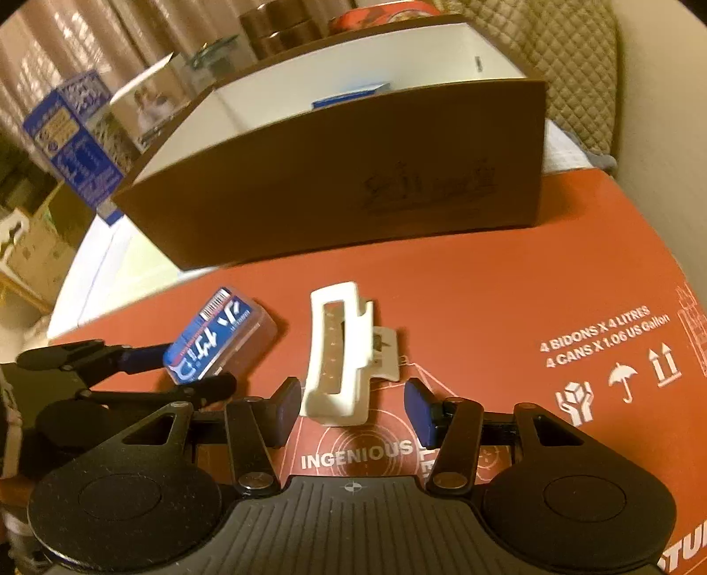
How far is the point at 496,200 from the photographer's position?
206 millimetres

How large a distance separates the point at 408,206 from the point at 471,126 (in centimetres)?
7.6

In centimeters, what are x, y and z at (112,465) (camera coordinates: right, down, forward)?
(-5.1, 3.4, 5.0)

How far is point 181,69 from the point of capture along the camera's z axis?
39.0 centimetres

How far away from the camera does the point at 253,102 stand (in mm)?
377

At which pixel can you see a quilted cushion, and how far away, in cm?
[583, 67], 42.4 cm

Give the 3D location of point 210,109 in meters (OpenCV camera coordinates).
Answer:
(-0.190, -0.261, 0.353)

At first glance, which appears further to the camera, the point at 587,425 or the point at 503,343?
the point at 503,343

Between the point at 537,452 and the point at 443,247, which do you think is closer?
the point at 537,452

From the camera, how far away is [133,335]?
301 millimetres

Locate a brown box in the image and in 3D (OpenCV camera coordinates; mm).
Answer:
(354,177), at (1, -83, 204)

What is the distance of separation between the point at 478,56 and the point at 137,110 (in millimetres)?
523

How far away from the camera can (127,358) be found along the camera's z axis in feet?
0.655

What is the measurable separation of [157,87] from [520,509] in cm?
62.8

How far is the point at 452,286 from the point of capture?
0.720ft

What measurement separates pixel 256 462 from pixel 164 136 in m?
0.363

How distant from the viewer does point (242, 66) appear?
42.0cm

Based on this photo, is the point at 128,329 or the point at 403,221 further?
the point at 128,329

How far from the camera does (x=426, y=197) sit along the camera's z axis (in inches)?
8.39
